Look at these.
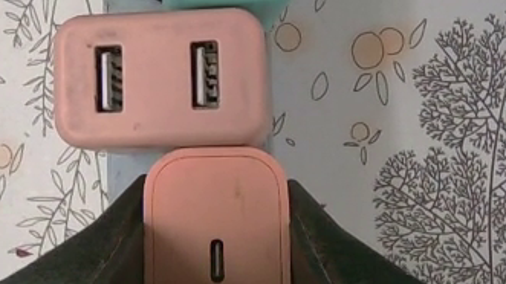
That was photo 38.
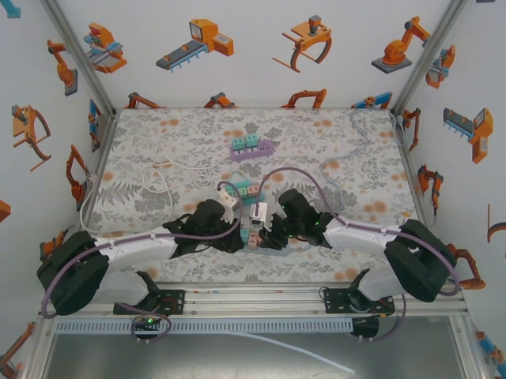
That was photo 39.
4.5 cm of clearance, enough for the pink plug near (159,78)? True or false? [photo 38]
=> True
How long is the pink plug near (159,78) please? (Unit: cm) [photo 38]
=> 4
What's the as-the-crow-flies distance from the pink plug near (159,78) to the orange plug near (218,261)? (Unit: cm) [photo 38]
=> 4
